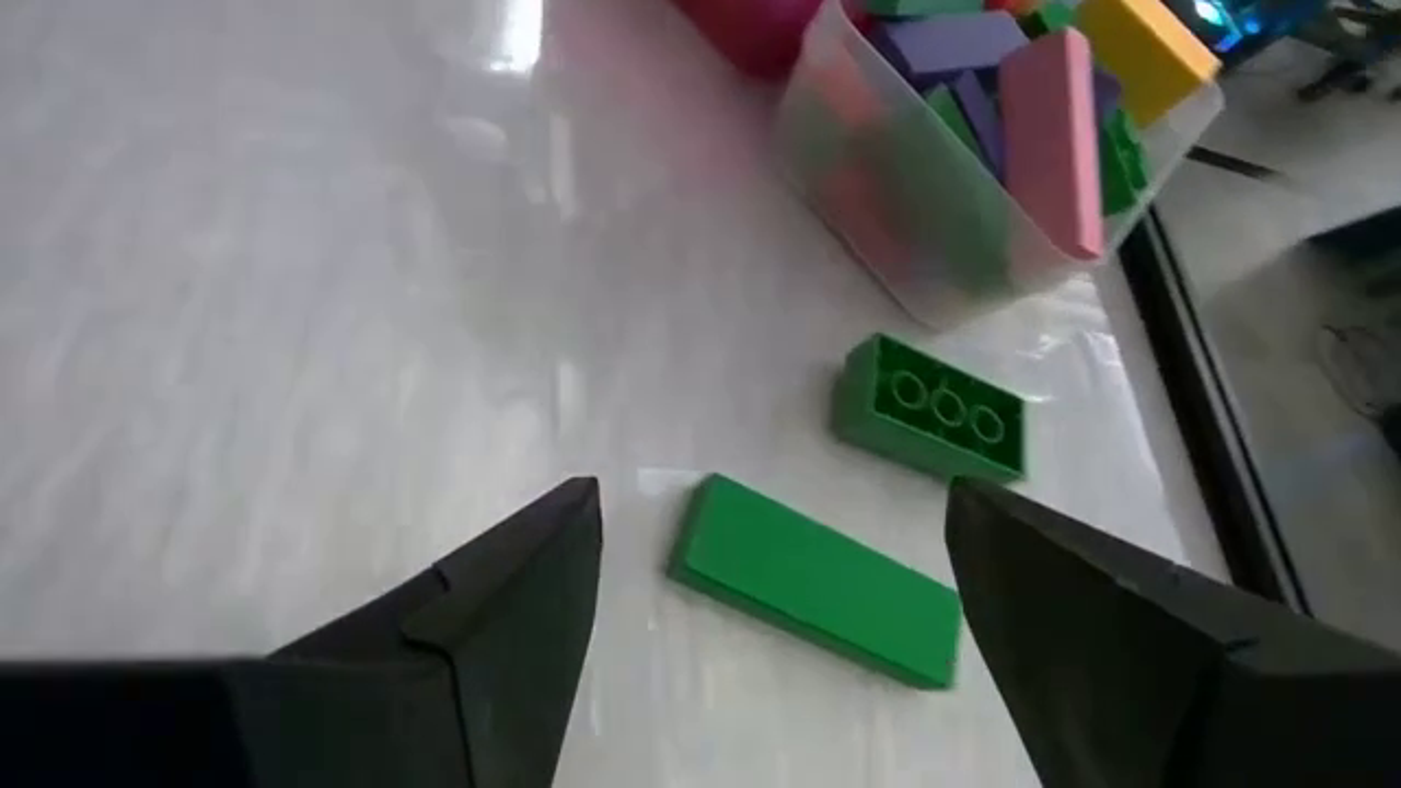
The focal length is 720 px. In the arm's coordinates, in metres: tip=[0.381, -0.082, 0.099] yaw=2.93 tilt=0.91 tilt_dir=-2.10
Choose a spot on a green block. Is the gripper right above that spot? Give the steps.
Green block: pixel (760, 557)
Going straight down, the gripper lands at: (596, 625)
Gap right in the image ≈ 0.043 m
Gap up in the image ≈ 0.019 m
Image right, in the arm's axes = (cos(yaw), sin(yaw)) = (cos(2.93), sin(2.93)) = (-0.978, 0.210)
Image up, in the arm's axes = (-sin(yaw), cos(yaw)) = (-0.210, -0.978)
Move = gap right · image right + gap up · image up = 0.043 · (-0.978, 0.210) + 0.019 · (-0.210, -0.978) = (-0.046, -0.010) m
Goal = tip + move = (0.381, -0.082) + (-0.046, -0.010) = (0.335, -0.092) m
Length of the move = √((-0.046)² + (-0.010)²) = 0.047 m
Lined up (within 0.02 m)? 0.047 ≥ 0.02, so no
